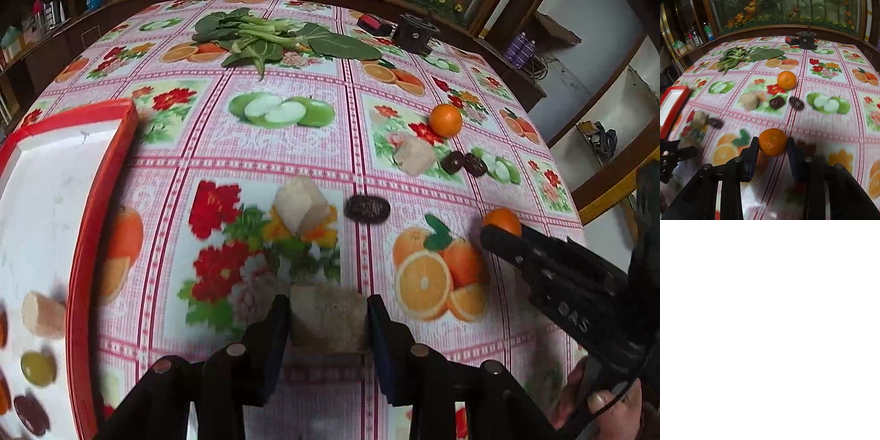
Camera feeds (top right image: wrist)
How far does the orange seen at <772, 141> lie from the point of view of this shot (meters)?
0.102 meters
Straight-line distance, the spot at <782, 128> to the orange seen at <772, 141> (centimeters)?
4.9 centimeters
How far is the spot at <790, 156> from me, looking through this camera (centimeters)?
9.1 centimeters
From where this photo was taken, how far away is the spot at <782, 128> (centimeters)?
14.8 centimeters
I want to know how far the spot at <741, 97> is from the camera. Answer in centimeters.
16.8 centimeters
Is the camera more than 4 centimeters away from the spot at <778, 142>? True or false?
True
